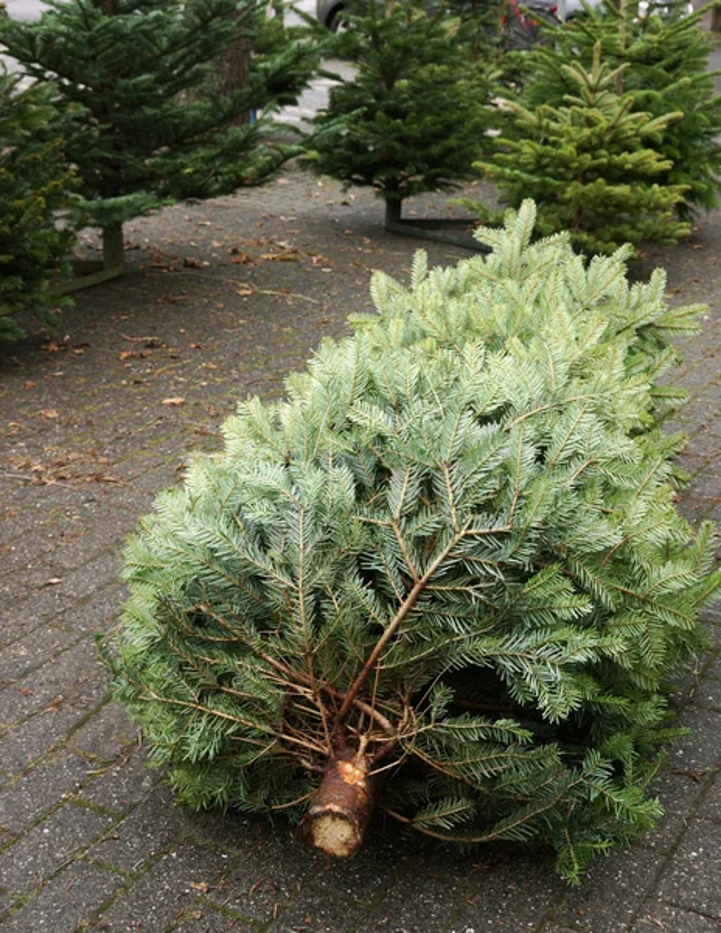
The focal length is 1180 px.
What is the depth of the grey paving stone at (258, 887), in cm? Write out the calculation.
Edge pixels: (199, 884), (308, 883)
Physical size ~ 29.2 cm
Size in pixels = sqrt((308 - 199)**2 + (884 - 883)**2) = 109 px
Depth = focal length * physical size / size in pixels = 1180 * 29.2 / 109 = 316.1 cm
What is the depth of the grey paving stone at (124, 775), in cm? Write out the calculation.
Edge pixels: (84, 800), (148, 763)
Physical size ~ 22.3 cm
Size in pixels = sqrt((148 - 84)**2 + (800 - 763)**2) = 74 px
Depth = focal length * physical size / size in pixels = 1180 * 22.3 / 74 = 355.6 cm
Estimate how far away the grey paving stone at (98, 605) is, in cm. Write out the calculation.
Edge pixels: (64, 621), (124, 594)
Physical size ~ 25.3 cm
Size in pixels = sqrt((124 - 64)**2 + (621 - 594)**2) = 66 px
Depth = focal length * physical size / size in pixels = 1180 * 25.3 / 66 = 452.3 cm
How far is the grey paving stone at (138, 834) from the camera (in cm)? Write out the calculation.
Edge pixels: (94, 861), (167, 791)
Physical size ~ 28.6 cm
Size in pixels = sqrt((167 - 94)**2 + (861 - 791)**2) = 101 px
Depth = focal length * physical size / size in pixels = 1180 * 28.6 / 101 = 334.1 cm
